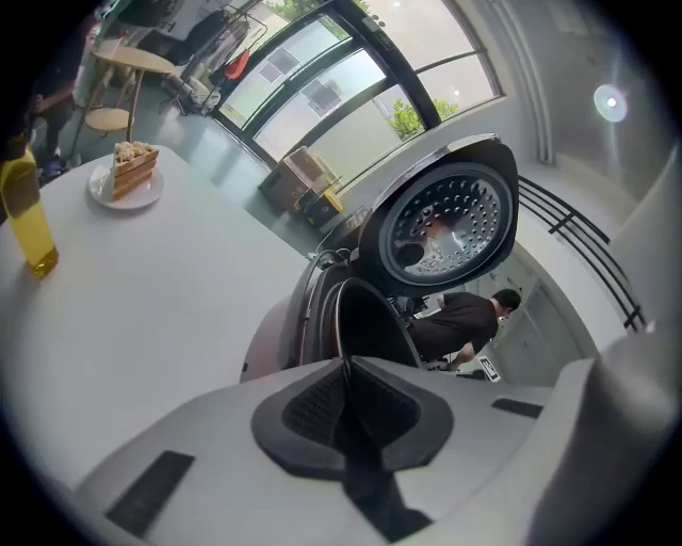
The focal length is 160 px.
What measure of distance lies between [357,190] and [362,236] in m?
2.608

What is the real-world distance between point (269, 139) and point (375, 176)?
5.921ft

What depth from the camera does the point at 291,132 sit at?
1.909m

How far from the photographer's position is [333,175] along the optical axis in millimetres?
2441

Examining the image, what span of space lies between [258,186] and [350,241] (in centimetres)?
143.4

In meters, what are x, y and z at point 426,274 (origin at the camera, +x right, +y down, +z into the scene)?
(0.155, -0.002, 0.281)

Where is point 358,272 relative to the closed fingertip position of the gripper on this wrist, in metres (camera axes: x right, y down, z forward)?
(0.015, -0.058, 0.142)

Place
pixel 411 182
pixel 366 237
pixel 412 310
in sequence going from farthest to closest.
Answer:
pixel 412 310, pixel 366 237, pixel 411 182

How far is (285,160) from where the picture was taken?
1.595m

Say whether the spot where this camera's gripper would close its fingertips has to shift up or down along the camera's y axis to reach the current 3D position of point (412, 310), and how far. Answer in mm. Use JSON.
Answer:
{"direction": "down", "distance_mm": 854}

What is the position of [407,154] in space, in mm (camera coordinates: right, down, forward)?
(982, -1877, 2033)

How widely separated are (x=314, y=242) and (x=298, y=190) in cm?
74.9

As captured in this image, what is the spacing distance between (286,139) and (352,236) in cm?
188.6

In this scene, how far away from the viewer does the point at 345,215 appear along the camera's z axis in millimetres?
2643

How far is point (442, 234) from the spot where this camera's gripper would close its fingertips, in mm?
211

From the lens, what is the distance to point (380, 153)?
221.6cm

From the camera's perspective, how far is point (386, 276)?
26.1 cm

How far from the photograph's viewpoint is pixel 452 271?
276 millimetres

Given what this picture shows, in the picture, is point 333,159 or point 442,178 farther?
point 333,159

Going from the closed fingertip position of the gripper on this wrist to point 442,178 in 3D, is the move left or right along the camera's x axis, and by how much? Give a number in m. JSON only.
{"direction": "right", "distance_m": 0.104}

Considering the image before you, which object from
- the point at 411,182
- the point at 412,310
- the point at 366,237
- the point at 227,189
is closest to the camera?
the point at 411,182

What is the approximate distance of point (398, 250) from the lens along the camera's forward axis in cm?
23.5

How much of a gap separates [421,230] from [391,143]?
2885mm

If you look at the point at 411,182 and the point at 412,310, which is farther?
the point at 412,310

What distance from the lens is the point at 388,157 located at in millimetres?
2149

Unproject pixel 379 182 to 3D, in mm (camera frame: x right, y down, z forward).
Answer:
(581, -1499, 2350)

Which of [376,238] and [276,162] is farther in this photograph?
[276,162]
